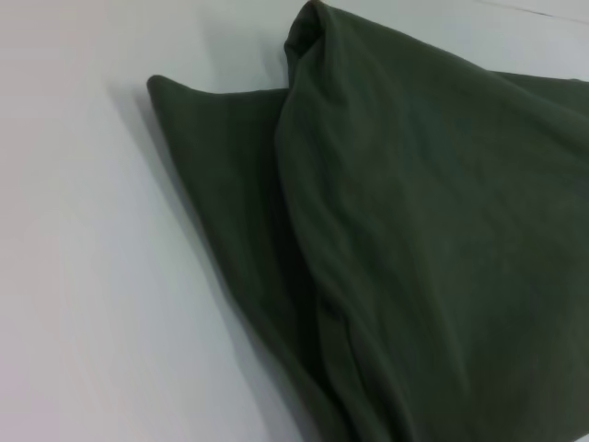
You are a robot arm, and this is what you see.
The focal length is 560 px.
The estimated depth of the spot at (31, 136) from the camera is 9.0 inches.
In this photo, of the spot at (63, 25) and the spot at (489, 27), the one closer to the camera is the spot at (63, 25).
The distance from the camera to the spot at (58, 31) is 10.3 inches.
